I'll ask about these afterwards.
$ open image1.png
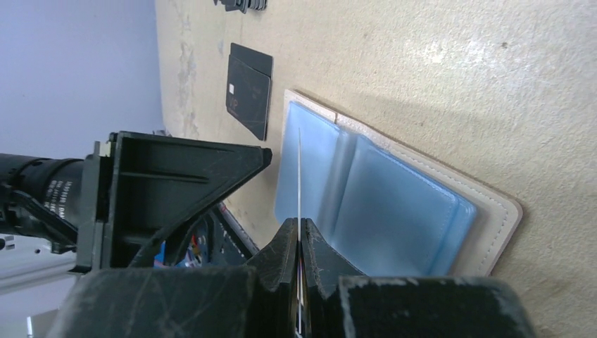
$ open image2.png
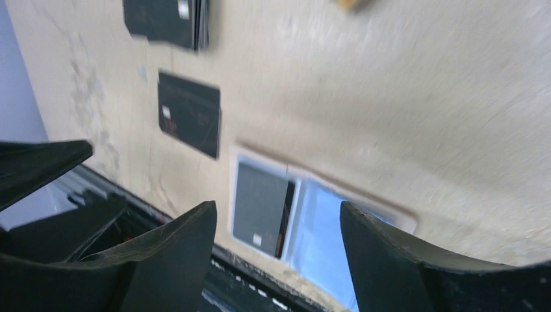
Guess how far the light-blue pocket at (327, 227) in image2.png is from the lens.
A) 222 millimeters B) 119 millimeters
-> A
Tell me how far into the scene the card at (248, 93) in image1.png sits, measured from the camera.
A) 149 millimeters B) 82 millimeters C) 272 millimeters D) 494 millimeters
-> C
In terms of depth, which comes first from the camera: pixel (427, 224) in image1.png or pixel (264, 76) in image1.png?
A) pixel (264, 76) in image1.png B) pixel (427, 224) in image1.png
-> B
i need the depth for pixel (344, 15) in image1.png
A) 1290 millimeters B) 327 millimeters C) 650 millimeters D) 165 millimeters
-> D
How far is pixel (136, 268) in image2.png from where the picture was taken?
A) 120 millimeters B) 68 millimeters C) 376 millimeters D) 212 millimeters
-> B
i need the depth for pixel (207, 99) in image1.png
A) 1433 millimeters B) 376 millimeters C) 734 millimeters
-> B
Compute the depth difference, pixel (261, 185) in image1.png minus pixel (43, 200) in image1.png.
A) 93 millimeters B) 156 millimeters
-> A
